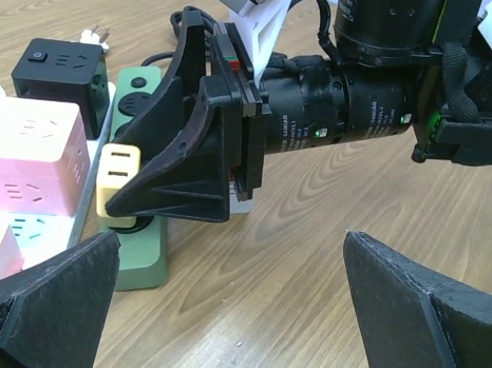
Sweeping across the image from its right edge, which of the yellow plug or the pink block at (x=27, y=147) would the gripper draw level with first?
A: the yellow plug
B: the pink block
A
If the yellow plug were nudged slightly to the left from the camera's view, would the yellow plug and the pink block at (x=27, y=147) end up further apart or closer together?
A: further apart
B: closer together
B
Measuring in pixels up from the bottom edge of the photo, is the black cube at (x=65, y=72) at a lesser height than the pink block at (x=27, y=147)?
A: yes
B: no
B
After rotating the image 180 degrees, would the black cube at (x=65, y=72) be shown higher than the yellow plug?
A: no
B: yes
A
